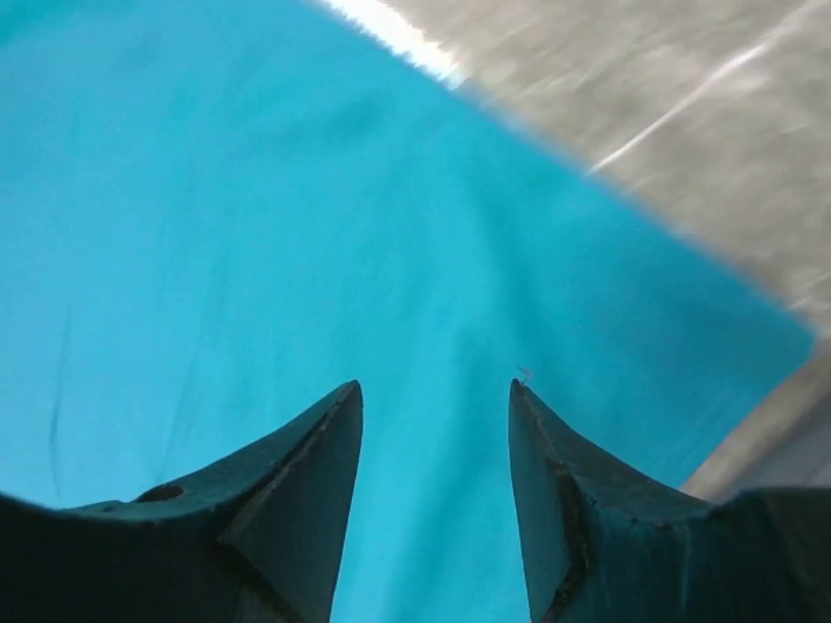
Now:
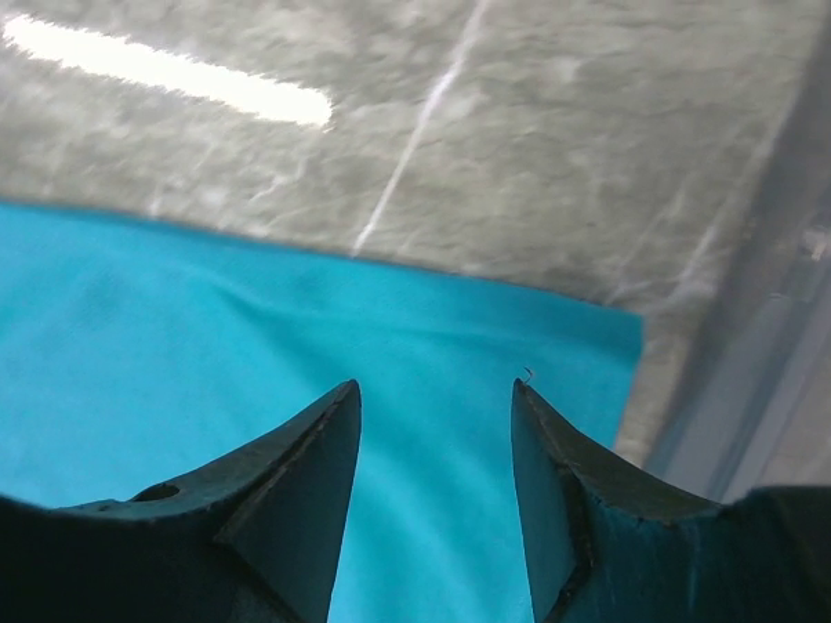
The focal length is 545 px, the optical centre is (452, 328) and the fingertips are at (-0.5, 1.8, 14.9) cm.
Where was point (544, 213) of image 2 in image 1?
[771, 206]
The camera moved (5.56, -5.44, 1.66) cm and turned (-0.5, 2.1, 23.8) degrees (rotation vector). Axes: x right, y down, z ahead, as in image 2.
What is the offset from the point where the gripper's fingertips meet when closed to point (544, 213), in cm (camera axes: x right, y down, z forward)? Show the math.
Same point in image 1: (771, 206)
Lens distortion: small
Corrected for the turn = (771, 206) rotated by (0.5, -2.1, -23.8) degrees = (671, 91)
Parallax in x = 671 - 544 = 127 px
Pixels from centre = 671 - 452 = 219 px
Depth = (focal length * move right - pixels from centre * move ahead) / parallax = (545 * 5.56 - 219 * 1.66) / 127 = (3030.2 - 363.54) / 127 = 2666.66 / 127 = 21.0 cm
Right of the camera = (x - centre x) * depth / focal length = (544 - 452) * 21.0 / 545 = 3.5 cm
Down from the camera = (y - centre y) * depth / focal length = (213 - 328) * 21.0 / 545 = -4.4 cm
From the fingertips = (right, down, depth) - fingertips = (3.5, -4.4, 21.0) - (-0.5, 1.8, 14.9) = (4.0, -6.2, 6.1) cm
Between the fingers? no
